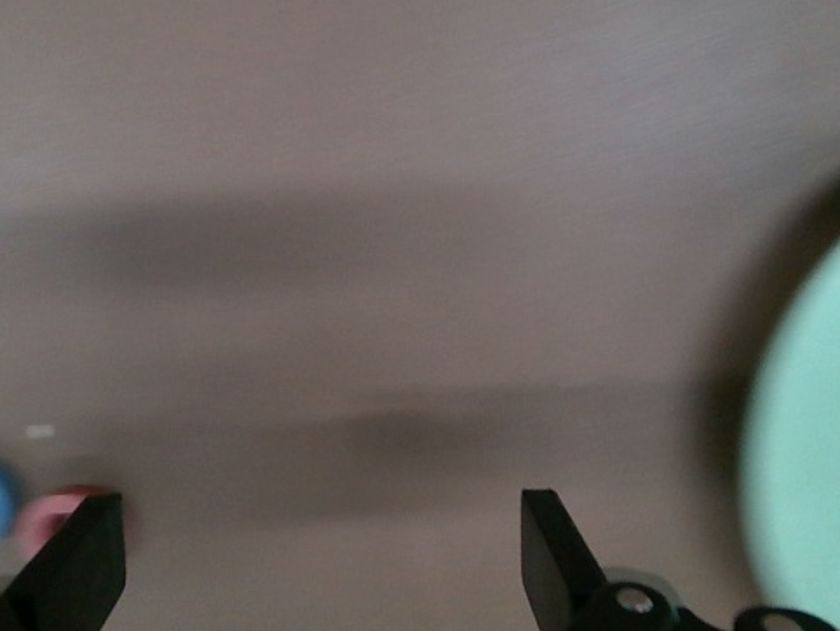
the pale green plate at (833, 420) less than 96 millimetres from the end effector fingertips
Nope
